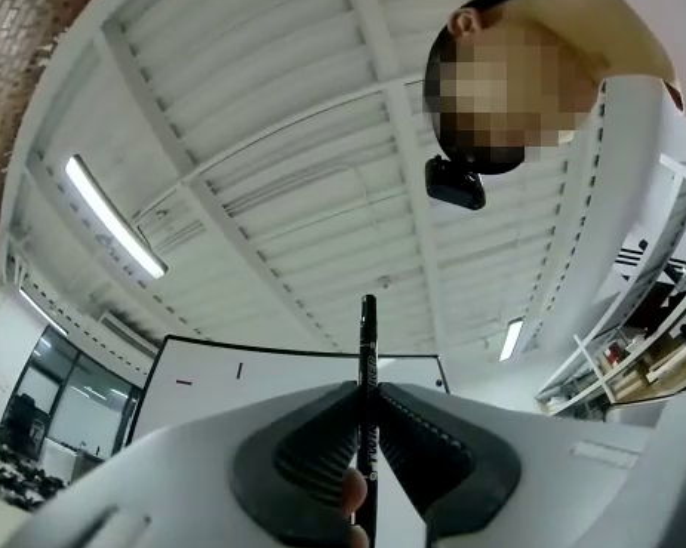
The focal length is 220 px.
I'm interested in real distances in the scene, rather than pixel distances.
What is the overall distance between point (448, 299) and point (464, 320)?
2.156ft

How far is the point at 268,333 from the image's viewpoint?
2.979 meters

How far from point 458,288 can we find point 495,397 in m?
2.722

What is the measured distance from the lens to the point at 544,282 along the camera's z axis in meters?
2.462

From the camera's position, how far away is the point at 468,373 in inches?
150.76

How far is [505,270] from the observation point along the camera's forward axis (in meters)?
2.303

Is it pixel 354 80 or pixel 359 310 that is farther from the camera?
pixel 359 310

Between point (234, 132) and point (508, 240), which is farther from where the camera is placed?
point (508, 240)

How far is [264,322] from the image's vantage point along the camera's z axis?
280.7 cm

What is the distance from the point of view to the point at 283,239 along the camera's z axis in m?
1.984

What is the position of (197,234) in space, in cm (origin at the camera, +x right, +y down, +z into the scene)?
(-136.1, -36.7, 192.1)

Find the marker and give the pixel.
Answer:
(368, 345)

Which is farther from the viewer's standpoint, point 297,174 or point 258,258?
point 258,258

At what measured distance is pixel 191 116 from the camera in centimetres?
125.2

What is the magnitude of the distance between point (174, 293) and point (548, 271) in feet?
16.037

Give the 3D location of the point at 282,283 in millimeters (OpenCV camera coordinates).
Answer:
(-645, 101, 2353)

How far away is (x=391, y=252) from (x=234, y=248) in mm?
1406

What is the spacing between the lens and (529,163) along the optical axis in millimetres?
1459
